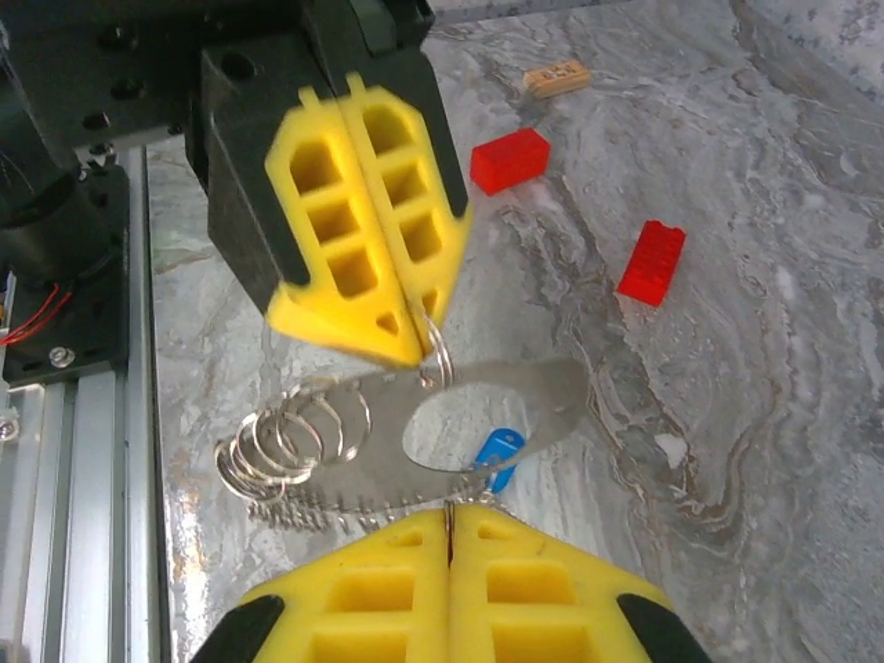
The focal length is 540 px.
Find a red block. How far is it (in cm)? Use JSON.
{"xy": [511, 159], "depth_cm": 43.0}
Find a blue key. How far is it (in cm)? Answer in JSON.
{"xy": [504, 442], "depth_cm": 31.8}
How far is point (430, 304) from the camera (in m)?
0.131
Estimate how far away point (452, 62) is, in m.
0.563
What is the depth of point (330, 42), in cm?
10.9
